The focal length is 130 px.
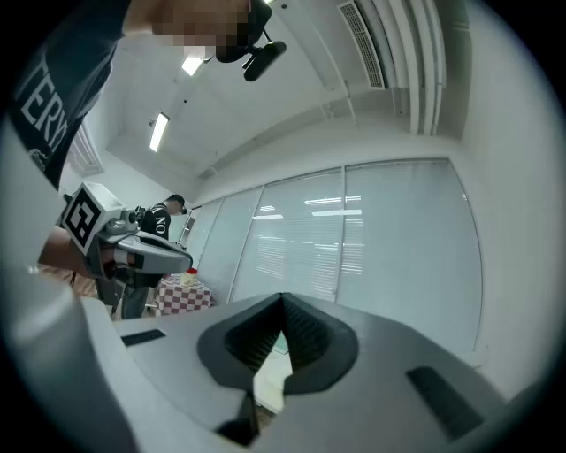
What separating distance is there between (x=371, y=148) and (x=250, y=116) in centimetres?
184.7

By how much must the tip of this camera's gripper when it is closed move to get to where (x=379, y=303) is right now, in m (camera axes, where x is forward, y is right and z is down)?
(0.564, 0.617, 0.441)

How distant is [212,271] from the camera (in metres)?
1.663

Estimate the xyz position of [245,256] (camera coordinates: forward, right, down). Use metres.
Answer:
(1.454, -0.431, 0.348)

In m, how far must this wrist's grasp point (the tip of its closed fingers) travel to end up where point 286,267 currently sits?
1.078

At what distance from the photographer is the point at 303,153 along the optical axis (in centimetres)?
165.0

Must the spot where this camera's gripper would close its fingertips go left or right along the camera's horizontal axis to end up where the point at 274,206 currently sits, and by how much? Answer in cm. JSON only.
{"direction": "left", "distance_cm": 9.9}

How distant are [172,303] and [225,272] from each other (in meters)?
0.694

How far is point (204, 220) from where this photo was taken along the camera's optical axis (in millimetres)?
2486

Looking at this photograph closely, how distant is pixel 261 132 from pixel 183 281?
2488 millimetres

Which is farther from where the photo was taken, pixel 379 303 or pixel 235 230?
pixel 235 230

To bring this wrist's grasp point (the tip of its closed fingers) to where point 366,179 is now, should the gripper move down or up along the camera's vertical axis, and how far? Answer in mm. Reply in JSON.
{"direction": "up", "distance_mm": 473}

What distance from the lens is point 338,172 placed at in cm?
126.1

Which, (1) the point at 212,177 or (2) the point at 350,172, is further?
(1) the point at 212,177

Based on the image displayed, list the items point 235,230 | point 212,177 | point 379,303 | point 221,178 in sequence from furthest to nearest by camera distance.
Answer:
1. point 212,177
2. point 221,178
3. point 235,230
4. point 379,303

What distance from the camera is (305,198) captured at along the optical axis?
52.88 inches

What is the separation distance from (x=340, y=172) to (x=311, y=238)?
0.748 metres

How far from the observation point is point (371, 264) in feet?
2.621

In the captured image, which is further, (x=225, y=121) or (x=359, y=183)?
(x=225, y=121)

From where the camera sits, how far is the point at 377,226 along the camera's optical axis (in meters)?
0.878

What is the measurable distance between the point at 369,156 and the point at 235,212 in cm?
184.6

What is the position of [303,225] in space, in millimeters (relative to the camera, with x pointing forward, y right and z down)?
(1225, 186, -1)

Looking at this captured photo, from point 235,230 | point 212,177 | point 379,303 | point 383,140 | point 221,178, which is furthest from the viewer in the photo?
point 212,177

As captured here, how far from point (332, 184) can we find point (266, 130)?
178.8 cm

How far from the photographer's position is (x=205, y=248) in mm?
2023

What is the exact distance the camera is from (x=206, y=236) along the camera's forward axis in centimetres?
216.6

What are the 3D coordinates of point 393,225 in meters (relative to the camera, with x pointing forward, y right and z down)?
(0.812, 0.793, -0.001)
